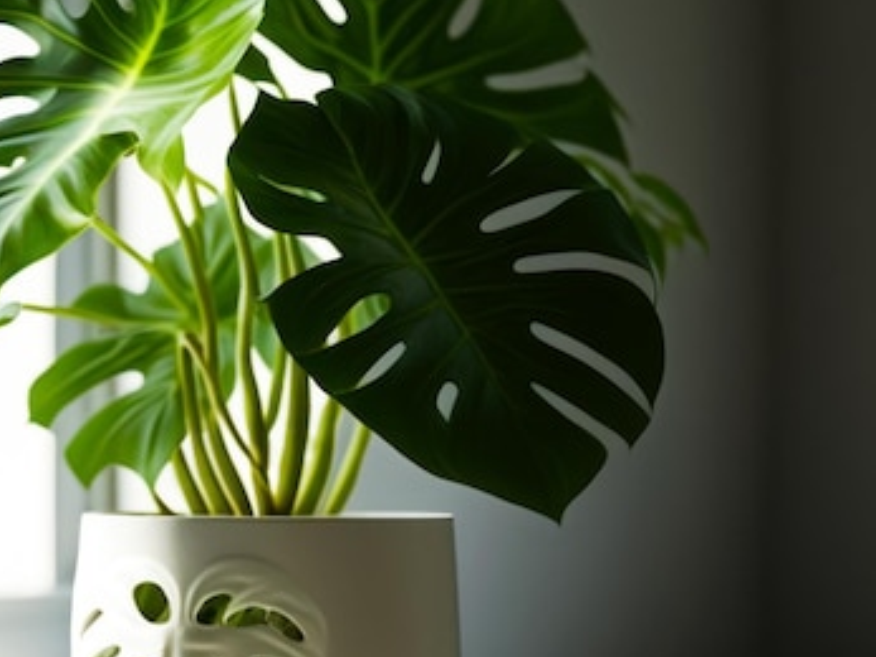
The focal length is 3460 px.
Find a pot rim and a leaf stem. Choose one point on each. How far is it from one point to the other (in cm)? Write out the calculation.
Pot rim: at (284, 519), depth ≈ 133.3 cm
Leaf stem: at (248, 332), depth ≈ 139.0 cm
Gap in the image plane ≈ 7.4 cm
Depth gap = 139.0 - 133.3 = 5.7 cm
Straight-line distance = sqrt(gap in the image plane^2 + depth gap^2) = sqrt(7.4^2 + 5.7^2) = 9.3 cm
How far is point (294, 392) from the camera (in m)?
1.382
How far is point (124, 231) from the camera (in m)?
1.770
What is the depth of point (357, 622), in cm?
133.1
